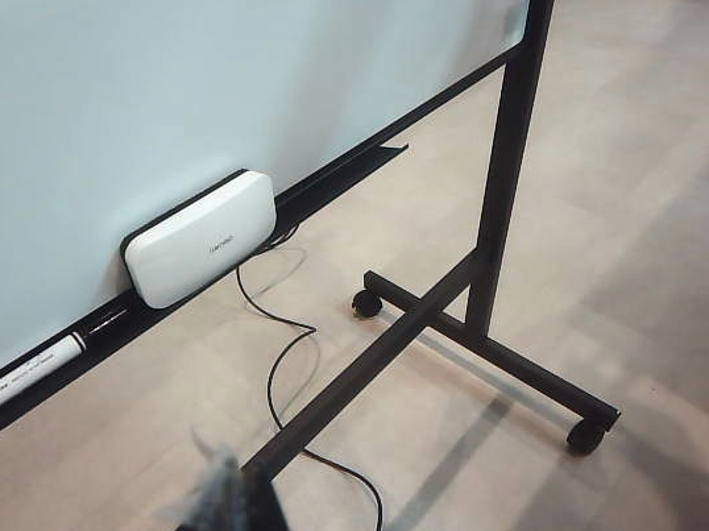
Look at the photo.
lateral correction for the whiteboard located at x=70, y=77 (cm; positive means right): -12.6
